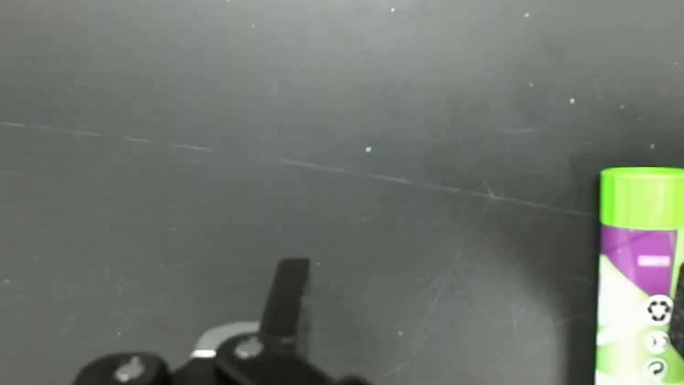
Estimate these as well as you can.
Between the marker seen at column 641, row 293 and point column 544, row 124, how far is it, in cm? About 5.9 centimetres.
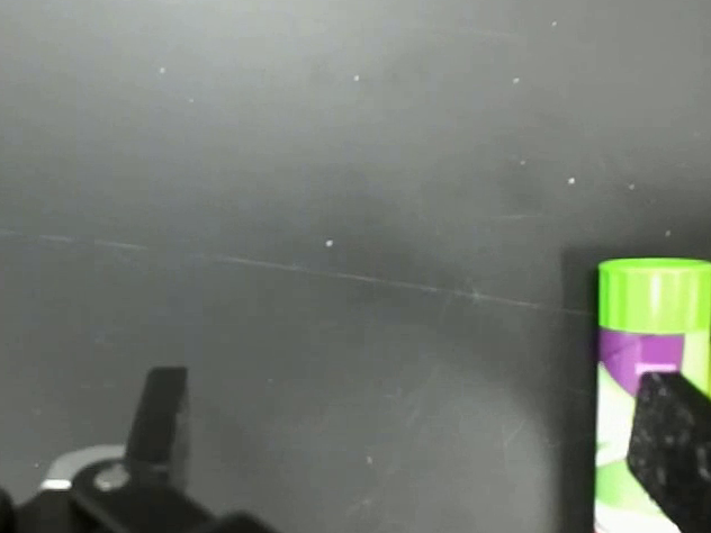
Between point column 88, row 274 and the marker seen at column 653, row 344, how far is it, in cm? About 14.5 centimetres.
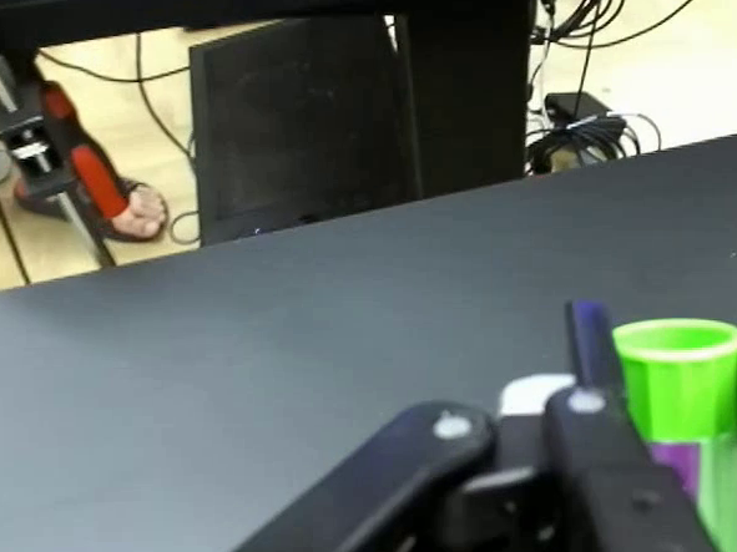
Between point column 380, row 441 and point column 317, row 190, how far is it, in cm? About 84.4 centimetres.
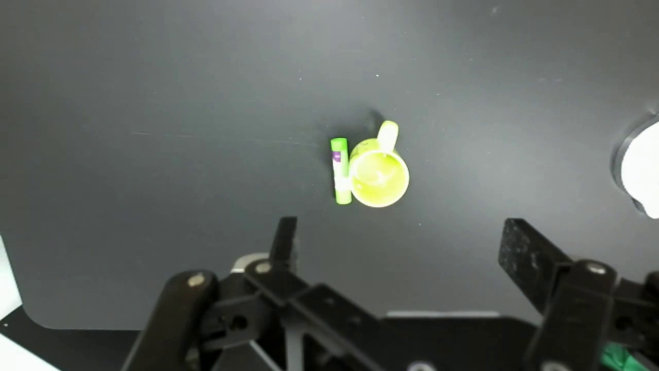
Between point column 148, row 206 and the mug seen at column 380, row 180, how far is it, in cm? About 41.7 centimetres.
